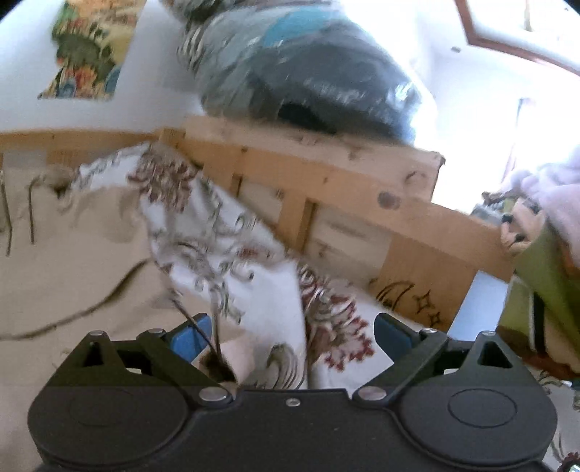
Operator: Please tell me the depth of the wooden side board near (326, 203) as seen from the camera.
Robot: 0.391 m.
Operator: Tell me how far it is between the garment near (65, 261) and the surface at (344, 293).
Robot: 0.374 m.
Operator: Camera distance of the garment near (65, 261)?
Robot: 0.284 m.
Operator: The surface at (175, 75) closer than the surface at (155, 279)? (Y/N)
Robot: N.
Operator: Can you tell how far the surface at (344, 293) is from the camera?
Robot: 0.252 m.
Operator: Range to the surface at (273, 335)?
Robot: 0.207 m.
Operator: What is the range offset of the surface at (310, 193) behind the surface at (187, 302)?
Robot: 0.160 m.
